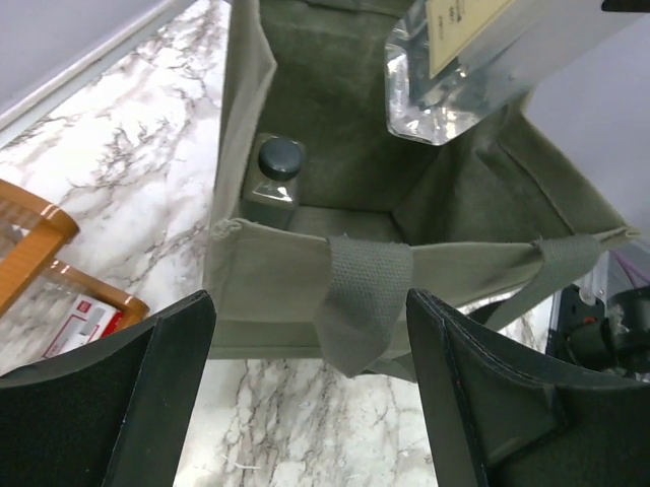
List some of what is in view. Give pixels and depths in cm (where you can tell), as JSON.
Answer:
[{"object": "dark bottle", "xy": [276, 183], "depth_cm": 32.8}, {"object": "clear bottle", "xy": [437, 61]}]

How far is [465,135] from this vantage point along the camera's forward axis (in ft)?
1.077

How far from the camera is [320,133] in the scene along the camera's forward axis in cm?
40.4

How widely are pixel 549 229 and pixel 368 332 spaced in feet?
0.559

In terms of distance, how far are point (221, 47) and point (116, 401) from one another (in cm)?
63.5

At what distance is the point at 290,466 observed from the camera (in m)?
0.390

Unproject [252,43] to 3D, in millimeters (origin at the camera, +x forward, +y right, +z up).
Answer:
(228, -44, 119)

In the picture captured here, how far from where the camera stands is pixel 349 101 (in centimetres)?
36.8

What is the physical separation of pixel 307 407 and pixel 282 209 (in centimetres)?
21.9

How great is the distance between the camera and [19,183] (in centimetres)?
42.7

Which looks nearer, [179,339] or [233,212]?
[179,339]

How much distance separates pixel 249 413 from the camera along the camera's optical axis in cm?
39.9

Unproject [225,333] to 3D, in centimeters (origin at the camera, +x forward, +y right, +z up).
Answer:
(41.0, -10.6, -8.7)

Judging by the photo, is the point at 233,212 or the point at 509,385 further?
the point at 233,212

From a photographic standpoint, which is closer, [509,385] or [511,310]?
[509,385]

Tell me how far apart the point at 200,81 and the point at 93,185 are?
0.710ft

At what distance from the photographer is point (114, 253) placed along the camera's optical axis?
42.5cm

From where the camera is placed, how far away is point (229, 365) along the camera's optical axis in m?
0.413
